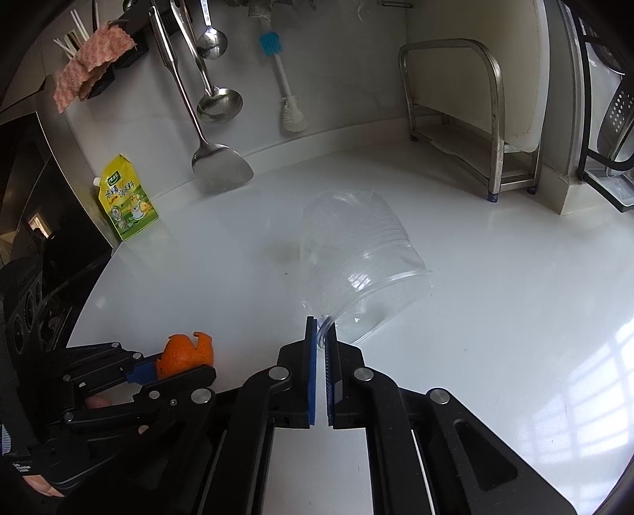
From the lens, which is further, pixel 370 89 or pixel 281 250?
pixel 370 89

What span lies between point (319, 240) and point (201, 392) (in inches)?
4.22

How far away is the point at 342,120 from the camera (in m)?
0.350

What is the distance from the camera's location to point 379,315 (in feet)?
0.513

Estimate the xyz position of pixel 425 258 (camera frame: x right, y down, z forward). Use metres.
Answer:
(0.085, -0.009, 0.181)

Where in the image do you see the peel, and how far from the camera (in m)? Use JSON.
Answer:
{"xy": [184, 355], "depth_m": 0.136}

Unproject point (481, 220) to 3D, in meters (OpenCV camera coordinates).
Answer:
(0.155, -0.048, 0.191)

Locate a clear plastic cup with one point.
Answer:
[357,258]

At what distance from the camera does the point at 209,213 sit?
1.167ft

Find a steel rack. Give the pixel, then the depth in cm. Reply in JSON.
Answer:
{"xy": [495, 119], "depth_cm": 14.2}

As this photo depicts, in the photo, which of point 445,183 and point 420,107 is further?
point 420,107

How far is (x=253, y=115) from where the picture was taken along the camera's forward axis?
33.6 cm

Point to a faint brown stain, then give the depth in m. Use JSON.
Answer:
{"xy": [279, 252], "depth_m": 0.234}

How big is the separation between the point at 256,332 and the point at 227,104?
1.056ft

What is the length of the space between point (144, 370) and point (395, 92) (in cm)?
47.5

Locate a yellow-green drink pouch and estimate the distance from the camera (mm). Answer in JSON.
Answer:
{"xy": [127, 202], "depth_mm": 398}

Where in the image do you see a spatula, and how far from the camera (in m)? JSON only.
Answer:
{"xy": [222, 166], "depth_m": 0.336}

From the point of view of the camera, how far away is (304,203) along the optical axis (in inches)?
11.31

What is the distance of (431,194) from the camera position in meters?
0.237

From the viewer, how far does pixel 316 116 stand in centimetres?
34.4

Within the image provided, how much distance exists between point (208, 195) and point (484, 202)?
445mm

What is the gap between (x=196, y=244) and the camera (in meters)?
0.298

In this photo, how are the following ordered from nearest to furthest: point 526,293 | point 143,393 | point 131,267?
point 143,393, point 526,293, point 131,267
